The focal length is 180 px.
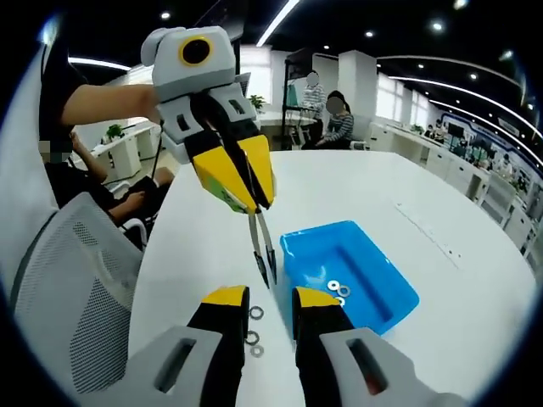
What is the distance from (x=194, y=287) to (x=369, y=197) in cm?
44.2

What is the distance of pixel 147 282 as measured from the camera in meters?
0.206

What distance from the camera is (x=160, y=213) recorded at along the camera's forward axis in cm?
36.0

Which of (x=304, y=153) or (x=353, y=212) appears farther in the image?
(x=304, y=153)

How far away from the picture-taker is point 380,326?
0.515 feet

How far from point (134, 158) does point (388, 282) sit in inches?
144.04

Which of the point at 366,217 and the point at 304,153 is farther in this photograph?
the point at 304,153

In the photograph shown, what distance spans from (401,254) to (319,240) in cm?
17.1

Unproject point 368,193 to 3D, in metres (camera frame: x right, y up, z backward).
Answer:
(0.264, 0.036, -0.443)

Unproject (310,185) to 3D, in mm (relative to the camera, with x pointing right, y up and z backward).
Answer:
(101, 58, -476)

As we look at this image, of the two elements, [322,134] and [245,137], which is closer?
[245,137]

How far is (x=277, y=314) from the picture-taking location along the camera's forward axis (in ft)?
0.622

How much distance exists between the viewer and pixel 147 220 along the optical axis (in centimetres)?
69.3

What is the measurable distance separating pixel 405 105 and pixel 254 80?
15.633ft

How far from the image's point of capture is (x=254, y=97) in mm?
2715

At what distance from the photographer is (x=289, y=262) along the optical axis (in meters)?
0.214

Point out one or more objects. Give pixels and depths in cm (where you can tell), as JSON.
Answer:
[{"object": "blue container", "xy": [386, 305], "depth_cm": 17.6}, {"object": "mesh chair", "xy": [58, 296]}]

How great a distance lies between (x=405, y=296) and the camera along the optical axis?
14.9 centimetres
